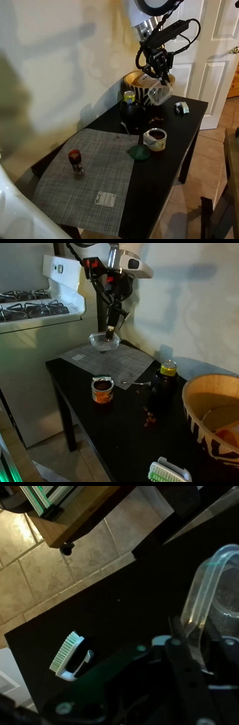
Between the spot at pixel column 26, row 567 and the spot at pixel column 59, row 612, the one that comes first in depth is the spot at pixel column 59, row 612.
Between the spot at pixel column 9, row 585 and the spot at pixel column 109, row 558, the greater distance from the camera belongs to the spot at pixel column 9, row 585.
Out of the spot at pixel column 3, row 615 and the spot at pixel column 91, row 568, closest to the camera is the spot at pixel column 91, row 568.
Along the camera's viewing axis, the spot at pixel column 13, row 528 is 1.57 m out.
